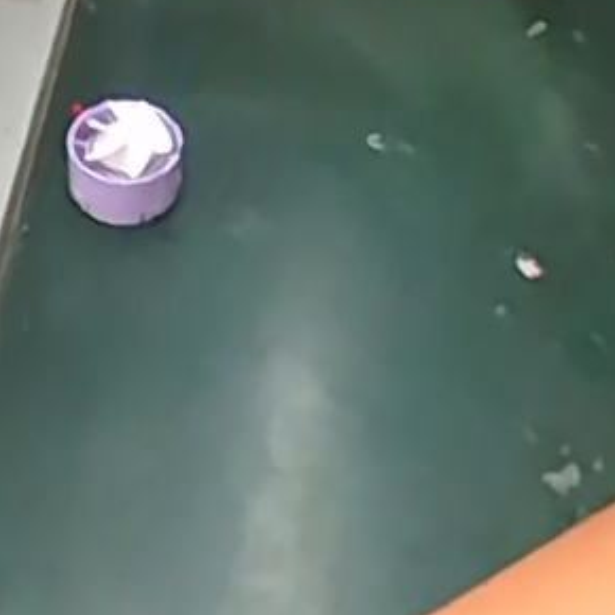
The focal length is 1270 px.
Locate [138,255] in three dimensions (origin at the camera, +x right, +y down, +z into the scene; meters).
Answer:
(-0.068, -0.021, 0.508)

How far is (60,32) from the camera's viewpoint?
1.878 ft

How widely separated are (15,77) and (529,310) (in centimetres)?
24.6

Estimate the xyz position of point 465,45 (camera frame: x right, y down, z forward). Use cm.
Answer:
(7.4, -12.3, 59.1)

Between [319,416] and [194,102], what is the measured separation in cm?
15.7

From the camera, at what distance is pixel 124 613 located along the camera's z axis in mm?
427

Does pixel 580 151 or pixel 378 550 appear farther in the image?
pixel 580 151

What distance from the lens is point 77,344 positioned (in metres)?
0.477

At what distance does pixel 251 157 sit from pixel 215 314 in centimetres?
8.2

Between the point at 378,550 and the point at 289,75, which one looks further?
the point at 289,75

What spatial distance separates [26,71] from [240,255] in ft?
0.445

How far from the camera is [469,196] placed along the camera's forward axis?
549 millimetres

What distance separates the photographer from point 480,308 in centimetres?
51.6

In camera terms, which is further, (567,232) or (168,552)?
(567,232)

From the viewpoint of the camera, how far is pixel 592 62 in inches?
23.75

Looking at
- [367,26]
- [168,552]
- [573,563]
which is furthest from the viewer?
[367,26]

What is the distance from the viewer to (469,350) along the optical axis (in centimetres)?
50.4

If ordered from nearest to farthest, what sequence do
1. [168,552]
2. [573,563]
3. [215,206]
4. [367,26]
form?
[573,563], [168,552], [215,206], [367,26]

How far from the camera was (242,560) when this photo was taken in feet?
1.450

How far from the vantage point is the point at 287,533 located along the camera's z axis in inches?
17.72

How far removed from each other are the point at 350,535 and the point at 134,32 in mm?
257

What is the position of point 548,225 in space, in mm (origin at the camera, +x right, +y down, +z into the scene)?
(102, -35, 538)

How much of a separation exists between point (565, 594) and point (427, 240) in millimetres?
198
